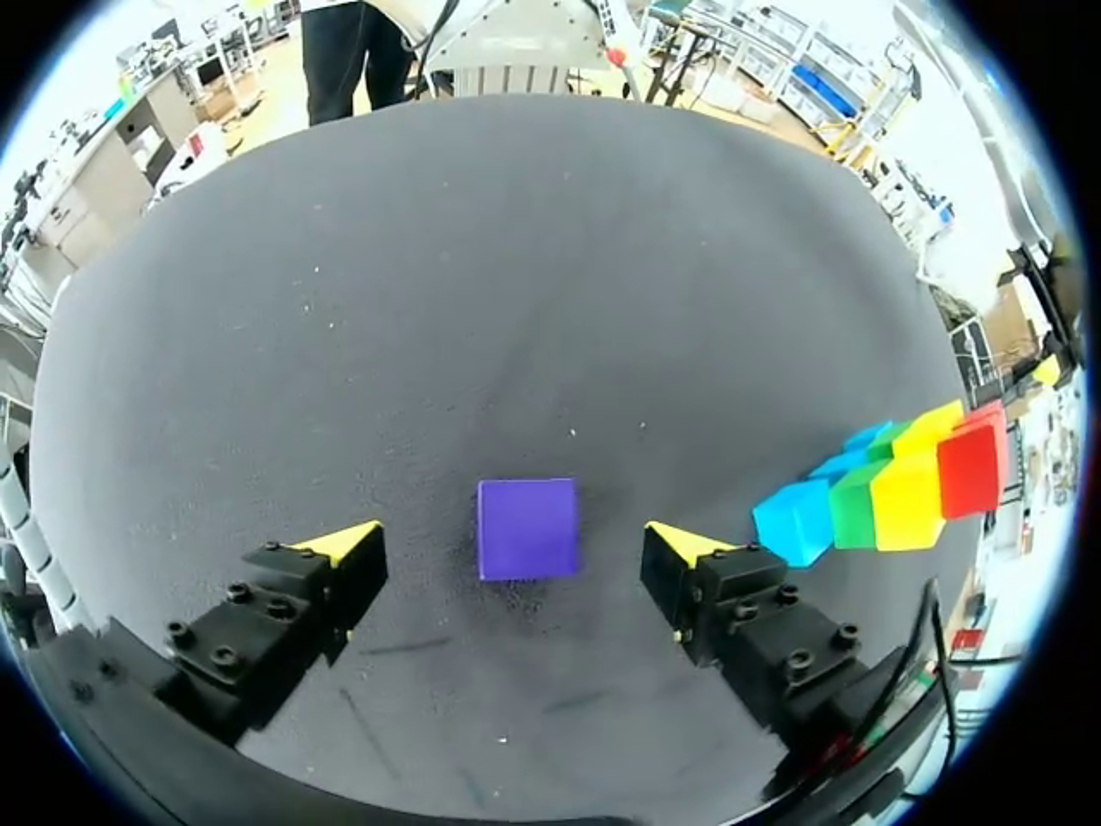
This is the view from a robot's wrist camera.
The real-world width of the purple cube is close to 2.9 cm.
